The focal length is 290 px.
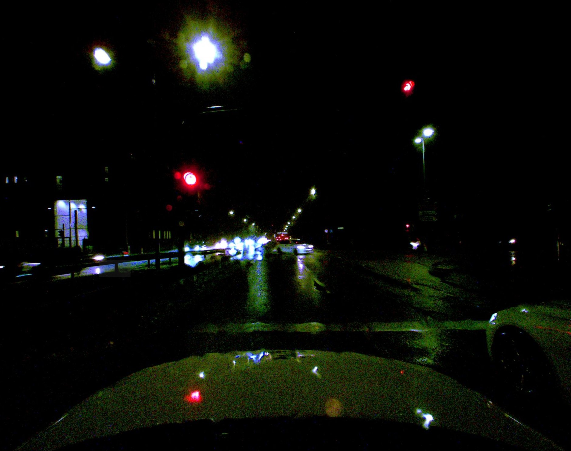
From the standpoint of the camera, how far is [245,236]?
42054 mm

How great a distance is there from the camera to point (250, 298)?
752 cm

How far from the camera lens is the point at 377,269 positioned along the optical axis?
13884 millimetres

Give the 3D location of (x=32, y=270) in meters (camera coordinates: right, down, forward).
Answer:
(-8.29, 1.47, 9.32)

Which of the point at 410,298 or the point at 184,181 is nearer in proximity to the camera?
the point at 410,298

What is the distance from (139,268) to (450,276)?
13.7 metres

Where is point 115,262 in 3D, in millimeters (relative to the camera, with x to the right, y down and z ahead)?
(-7789, 1687, 13162)

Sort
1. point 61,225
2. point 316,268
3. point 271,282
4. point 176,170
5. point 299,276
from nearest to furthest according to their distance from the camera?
point 176,170 < point 271,282 < point 299,276 < point 316,268 < point 61,225

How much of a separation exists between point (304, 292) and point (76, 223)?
2865cm

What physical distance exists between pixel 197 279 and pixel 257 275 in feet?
11.4

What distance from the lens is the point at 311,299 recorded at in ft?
24.4

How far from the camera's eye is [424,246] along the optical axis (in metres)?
31.5

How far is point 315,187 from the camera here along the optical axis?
2334 inches

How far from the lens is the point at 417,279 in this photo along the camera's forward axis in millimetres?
10454

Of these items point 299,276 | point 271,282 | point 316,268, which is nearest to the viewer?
point 271,282

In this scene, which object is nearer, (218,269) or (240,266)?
(218,269)

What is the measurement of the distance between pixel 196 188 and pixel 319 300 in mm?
4861

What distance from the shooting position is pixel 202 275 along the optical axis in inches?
417

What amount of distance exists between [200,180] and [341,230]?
39089mm

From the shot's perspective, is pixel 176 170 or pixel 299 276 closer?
pixel 176 170

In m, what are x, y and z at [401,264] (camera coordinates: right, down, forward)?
(6.11, 2.07, 15.65)

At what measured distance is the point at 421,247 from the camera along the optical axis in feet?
104

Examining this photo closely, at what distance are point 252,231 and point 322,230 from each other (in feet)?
52.2
